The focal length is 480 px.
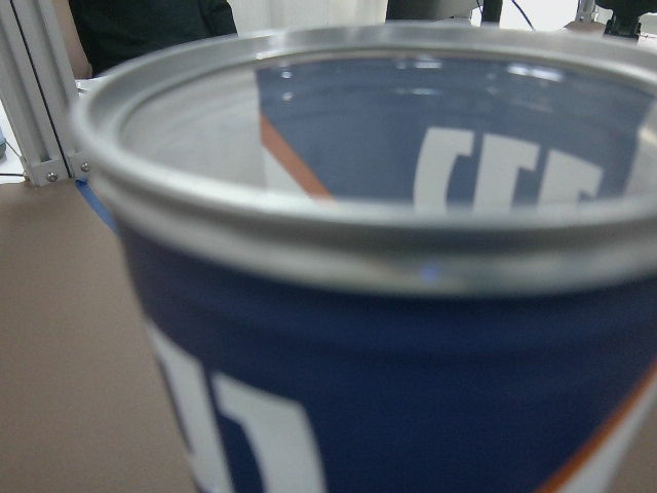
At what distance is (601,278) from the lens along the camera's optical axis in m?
0.123

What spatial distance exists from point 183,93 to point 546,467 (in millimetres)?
165

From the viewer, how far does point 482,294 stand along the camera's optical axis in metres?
0.109

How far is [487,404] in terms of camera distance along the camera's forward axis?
0.371 feet

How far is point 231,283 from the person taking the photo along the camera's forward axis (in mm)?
111

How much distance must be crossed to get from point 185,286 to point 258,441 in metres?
0.045

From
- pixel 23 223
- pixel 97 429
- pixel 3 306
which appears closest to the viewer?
pixel 97 429

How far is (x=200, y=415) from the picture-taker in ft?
0.459

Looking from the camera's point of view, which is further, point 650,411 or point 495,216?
point 650,411

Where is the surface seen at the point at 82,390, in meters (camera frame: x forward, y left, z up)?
(0.276, 0.143, -0.083)

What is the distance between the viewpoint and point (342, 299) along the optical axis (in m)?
0.103

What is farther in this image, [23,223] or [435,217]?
[23,223]

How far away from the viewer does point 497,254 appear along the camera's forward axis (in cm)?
11.1

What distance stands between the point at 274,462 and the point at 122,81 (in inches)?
4.98

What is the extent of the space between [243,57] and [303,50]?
68 mm

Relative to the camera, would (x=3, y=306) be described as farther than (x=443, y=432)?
Yes

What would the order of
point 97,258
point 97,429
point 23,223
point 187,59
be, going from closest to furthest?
point 187,59 < point 97,429 < point 97,258 < point 23,223

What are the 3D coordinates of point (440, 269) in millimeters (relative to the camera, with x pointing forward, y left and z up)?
(106, -25, -5)

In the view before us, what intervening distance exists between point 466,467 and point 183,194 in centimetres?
9.5

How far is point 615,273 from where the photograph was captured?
4.90 inches

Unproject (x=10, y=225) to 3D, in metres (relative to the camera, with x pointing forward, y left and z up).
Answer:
(0.415, 0.277, 0.020)

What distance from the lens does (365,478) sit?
4.56 inches

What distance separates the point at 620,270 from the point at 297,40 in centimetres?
19.2
